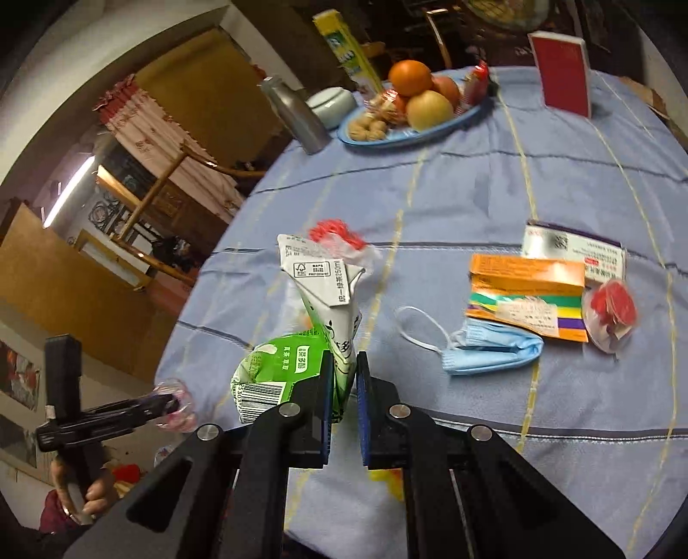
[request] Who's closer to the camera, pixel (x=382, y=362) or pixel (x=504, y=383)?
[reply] Pixel (x=504, y=383)
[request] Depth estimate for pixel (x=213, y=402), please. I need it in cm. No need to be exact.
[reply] 30 centimeters
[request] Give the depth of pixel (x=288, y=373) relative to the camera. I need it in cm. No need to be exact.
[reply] 13 centimeters
